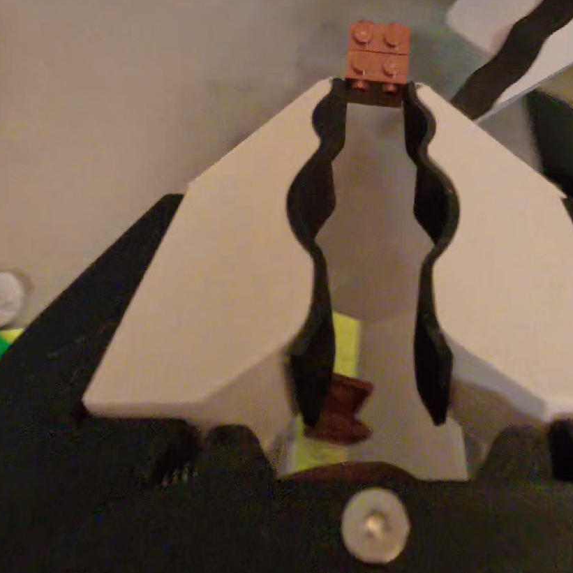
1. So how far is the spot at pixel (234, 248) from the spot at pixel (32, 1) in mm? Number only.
169
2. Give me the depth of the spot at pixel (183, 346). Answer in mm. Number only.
77
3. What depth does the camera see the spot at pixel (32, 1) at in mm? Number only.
200
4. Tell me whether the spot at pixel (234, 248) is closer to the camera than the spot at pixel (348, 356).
Yes.
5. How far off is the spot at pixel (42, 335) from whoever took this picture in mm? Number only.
82
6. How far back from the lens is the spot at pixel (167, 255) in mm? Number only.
89
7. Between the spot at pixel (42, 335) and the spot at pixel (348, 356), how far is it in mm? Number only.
130
